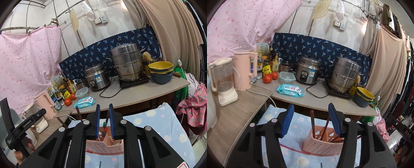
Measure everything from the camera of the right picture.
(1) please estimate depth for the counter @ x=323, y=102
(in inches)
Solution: Around 23.8 in.
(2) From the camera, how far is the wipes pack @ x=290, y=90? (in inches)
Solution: Depth: 21.8 in.
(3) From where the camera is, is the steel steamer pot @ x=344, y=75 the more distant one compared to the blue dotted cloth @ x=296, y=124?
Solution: Yes
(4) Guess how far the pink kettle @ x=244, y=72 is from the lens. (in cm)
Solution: It's roughly 35.8 cm from the lens.
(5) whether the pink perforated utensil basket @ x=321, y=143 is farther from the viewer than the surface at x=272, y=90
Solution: No
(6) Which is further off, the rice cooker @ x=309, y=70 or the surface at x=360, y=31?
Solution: The surface at x=360, y=31, by depth.
